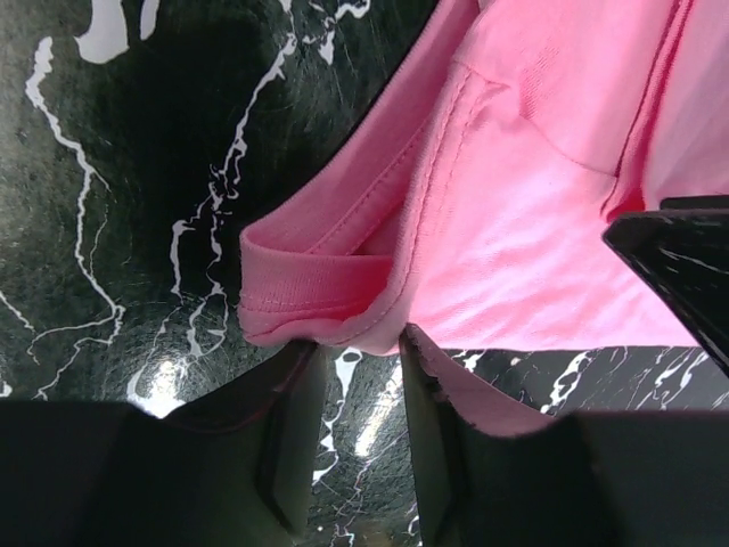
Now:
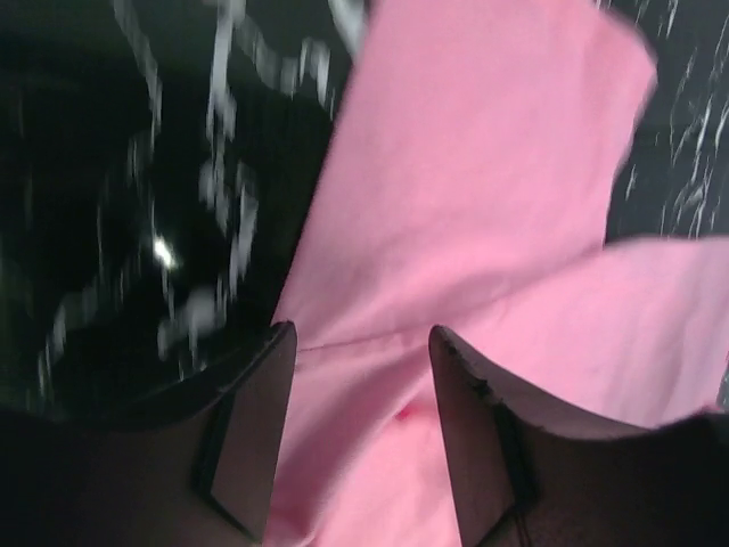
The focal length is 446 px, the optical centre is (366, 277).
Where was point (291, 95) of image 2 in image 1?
out of view
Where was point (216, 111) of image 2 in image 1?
out of view
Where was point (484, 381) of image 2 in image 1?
on the gripper
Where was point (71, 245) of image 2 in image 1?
out of view
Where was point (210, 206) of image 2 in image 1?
out of view
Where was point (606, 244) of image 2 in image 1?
out of view
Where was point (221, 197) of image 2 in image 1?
out of view
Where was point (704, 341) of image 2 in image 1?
out of view
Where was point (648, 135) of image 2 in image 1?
out of view
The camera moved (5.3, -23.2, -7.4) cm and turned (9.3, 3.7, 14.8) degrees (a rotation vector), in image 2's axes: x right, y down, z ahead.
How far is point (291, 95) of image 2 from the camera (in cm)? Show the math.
Same point in image 1: out of view, so can't triangulate
Estimated depth ≈ 13.2 cm
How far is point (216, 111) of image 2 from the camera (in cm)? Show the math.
Same point in image 1: out of view, so can't triangulate
Estimated depth ≈ 12.2 cm
